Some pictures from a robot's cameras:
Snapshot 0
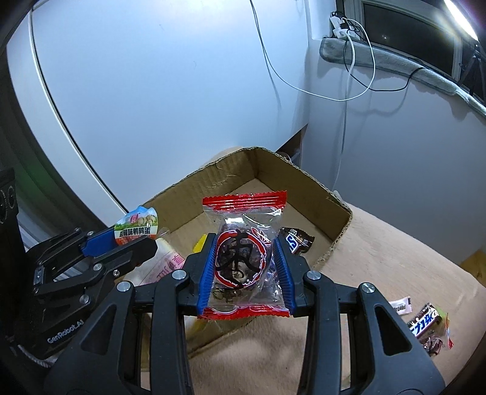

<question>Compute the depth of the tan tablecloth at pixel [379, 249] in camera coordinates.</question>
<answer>182 millimeters.</answer>
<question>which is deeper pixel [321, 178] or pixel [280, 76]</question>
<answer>Pixel [321, 178].</answer>
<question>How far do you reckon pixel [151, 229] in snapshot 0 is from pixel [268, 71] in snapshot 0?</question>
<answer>402 millimeters.</answer>
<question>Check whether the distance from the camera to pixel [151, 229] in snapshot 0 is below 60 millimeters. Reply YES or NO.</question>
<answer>NO.</answer>
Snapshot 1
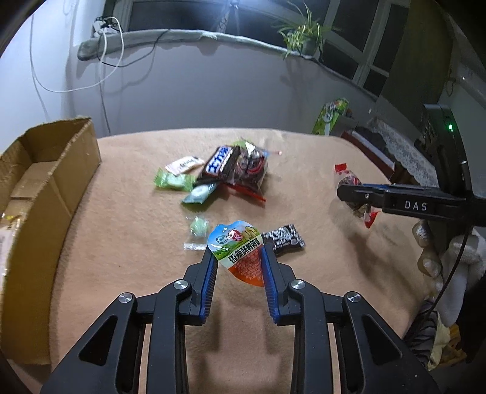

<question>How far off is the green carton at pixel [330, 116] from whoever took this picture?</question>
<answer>786 millimeters.</answer>
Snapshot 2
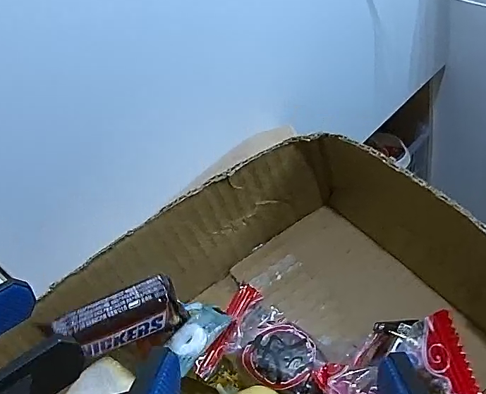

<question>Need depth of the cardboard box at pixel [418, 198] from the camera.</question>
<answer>197 millimeters.</answer>
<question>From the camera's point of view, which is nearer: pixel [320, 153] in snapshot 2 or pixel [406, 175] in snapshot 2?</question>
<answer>Pixel [406, 175] in snapshot 2.</answer>
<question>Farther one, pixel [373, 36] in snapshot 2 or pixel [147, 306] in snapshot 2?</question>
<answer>Pixel [373, 36] in snapshot 2.</answer>
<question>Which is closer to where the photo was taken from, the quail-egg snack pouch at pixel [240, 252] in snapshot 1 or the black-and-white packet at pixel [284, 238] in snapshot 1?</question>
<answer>The quail-egg snack pouch.</answer>
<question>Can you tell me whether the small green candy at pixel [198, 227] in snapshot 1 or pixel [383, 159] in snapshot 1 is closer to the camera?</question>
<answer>The small green candy at pixel [198, 227] in snapshot 1.</answer>
